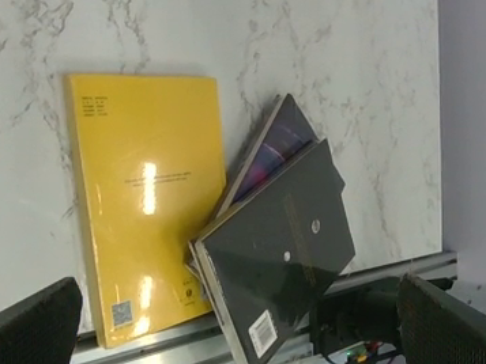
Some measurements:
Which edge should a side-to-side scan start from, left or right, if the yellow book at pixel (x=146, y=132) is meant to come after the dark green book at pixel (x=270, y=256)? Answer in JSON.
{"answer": "right"}
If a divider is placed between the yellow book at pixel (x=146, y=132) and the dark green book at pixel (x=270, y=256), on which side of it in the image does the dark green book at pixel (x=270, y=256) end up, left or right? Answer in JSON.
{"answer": "right"}
